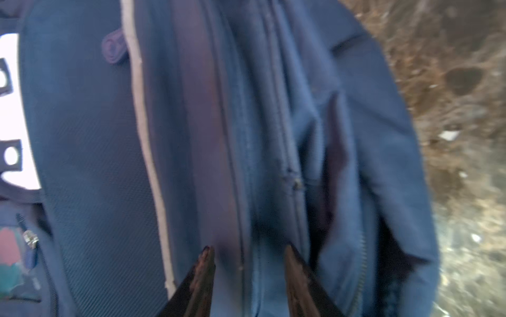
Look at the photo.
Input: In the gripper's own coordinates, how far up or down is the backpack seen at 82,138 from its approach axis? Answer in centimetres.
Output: Up by 3.9 centimetres.
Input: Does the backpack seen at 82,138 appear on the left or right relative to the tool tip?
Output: Left.
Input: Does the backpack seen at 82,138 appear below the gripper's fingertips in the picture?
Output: No.
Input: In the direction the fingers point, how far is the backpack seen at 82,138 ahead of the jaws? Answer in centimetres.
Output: Around 5.9 centimetres.
